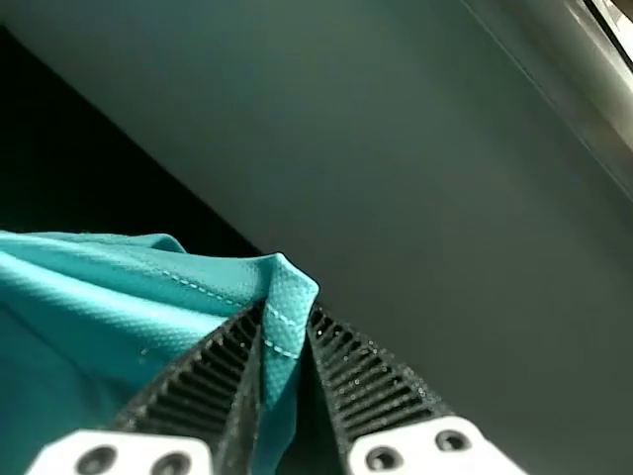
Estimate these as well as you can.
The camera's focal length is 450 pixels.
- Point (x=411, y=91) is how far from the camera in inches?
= 11.4
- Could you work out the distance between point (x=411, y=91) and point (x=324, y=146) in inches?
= 2.9
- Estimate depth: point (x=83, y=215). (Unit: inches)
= 12.9
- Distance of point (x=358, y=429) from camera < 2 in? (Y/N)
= N.
